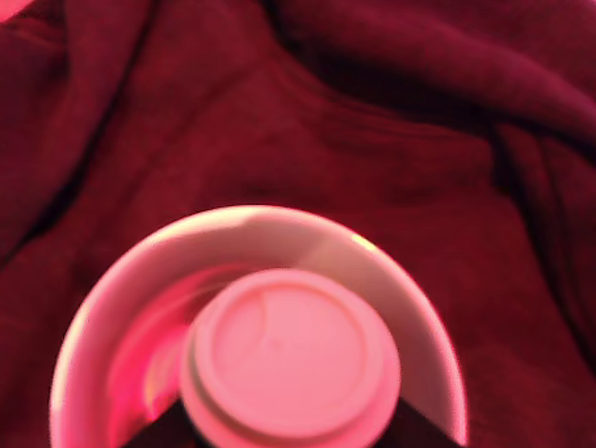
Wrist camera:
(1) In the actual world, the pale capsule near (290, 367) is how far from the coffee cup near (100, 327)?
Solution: 5 cm
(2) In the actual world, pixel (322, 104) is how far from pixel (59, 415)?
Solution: 16 cm
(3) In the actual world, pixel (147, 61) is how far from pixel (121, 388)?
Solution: 13 cm
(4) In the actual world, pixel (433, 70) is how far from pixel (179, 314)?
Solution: 13 cm
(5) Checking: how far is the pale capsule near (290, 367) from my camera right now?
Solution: 10 cm
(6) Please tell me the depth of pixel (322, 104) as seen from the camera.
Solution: 23 cm
